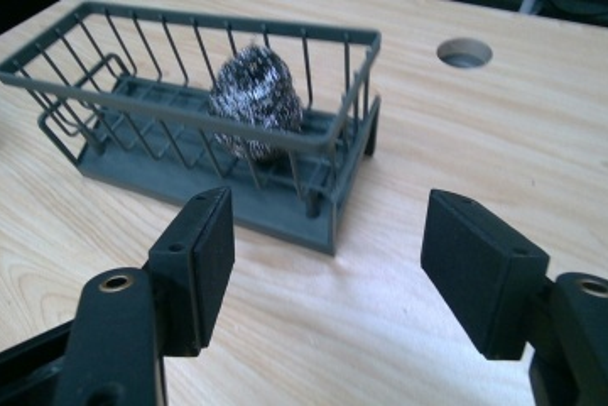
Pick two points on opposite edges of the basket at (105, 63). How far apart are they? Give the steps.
True size ≈ 24.9 cm
Edges: (33, 40), (373, 149)
Apparent size = √((373 − 33)² + (149 − 40)²) = 357 px
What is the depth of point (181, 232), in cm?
7.8
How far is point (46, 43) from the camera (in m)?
0.254
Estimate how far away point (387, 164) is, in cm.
27.9
